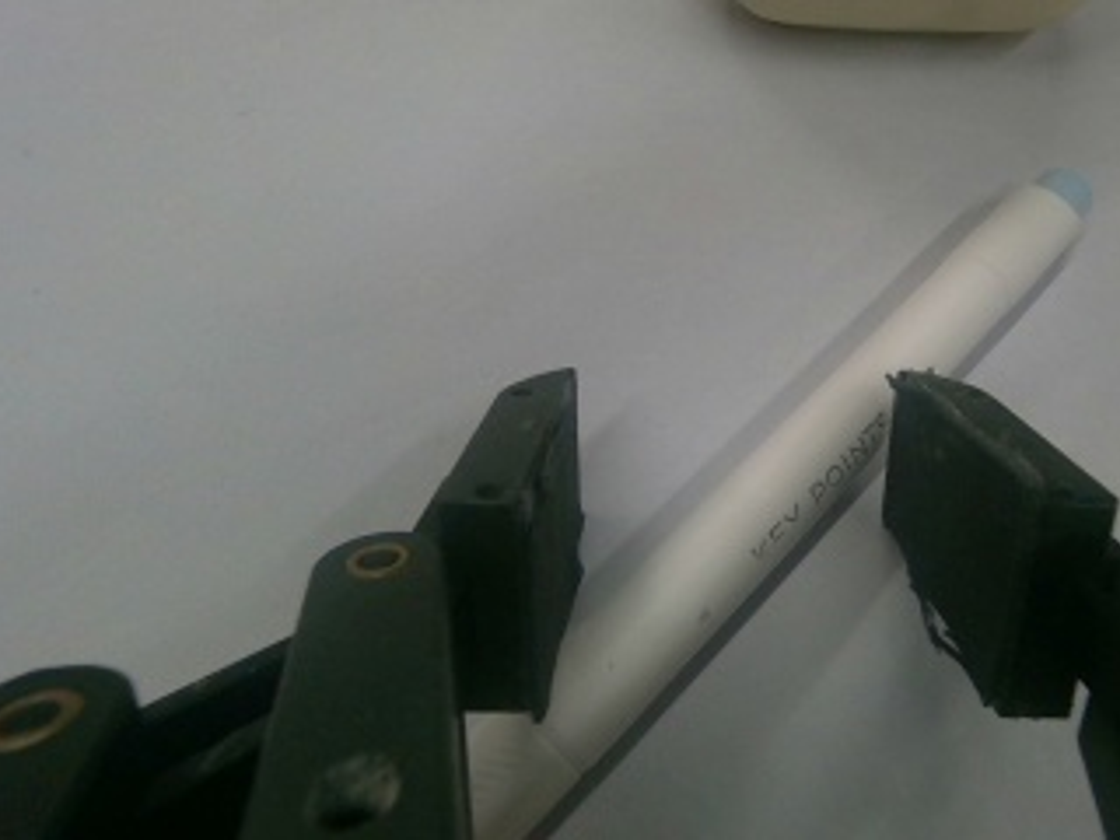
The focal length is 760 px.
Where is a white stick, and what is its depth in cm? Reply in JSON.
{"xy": [645, 631], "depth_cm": 9.3}
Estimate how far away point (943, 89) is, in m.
0.151
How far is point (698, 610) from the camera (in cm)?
9.5
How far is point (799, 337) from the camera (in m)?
0.125
